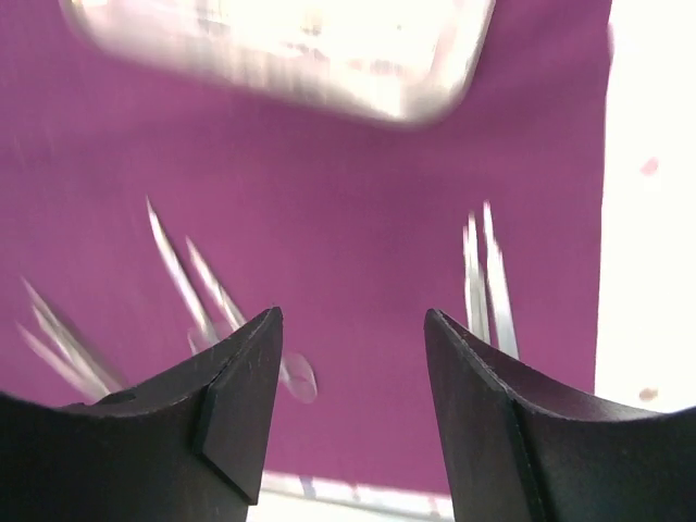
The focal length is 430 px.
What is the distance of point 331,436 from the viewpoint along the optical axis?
34.1cm

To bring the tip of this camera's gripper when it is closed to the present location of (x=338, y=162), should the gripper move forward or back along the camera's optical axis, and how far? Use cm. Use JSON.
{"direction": "forward", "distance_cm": 10.0}

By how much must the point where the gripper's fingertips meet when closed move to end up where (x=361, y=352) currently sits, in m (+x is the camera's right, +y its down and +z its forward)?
(0.005, 0.042, 0.150)

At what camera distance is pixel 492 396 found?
0.08 meters

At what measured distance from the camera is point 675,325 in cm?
23.3

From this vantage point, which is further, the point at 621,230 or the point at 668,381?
the point at 668,381

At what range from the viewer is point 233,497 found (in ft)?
0.30

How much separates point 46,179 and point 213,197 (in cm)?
14.7

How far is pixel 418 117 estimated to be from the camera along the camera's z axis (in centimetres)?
22.7

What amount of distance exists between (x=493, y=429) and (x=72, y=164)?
0.34 meters

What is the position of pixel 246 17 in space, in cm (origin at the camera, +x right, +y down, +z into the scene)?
(-6.0, -13.7, 23.2)

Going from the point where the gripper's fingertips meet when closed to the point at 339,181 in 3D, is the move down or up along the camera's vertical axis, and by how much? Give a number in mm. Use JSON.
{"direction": "up", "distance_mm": 69}

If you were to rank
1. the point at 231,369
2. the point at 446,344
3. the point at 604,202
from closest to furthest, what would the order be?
the point at 231,369 → the point at 446,344 → the point at 604,202

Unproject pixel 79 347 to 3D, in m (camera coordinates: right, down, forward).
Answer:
(-0.255, 0.073, 0.390)

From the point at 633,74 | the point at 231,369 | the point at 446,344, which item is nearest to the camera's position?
the point at 231,369

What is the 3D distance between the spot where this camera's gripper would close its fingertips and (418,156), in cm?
12.2

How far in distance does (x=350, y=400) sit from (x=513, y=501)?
25.9 centimetres

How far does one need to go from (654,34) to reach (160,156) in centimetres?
28.0

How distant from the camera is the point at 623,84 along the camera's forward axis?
7.74 inches

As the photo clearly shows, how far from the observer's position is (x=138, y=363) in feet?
1.23

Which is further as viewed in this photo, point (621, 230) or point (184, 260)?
point (184, 260)

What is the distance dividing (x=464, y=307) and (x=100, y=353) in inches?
12.89

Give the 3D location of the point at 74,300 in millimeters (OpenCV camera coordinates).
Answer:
(-244, 28, 366)

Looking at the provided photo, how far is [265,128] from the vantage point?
0.832 ft

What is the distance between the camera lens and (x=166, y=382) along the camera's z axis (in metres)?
0.08

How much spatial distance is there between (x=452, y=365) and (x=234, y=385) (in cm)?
5.4

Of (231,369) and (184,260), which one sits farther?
(184,260)
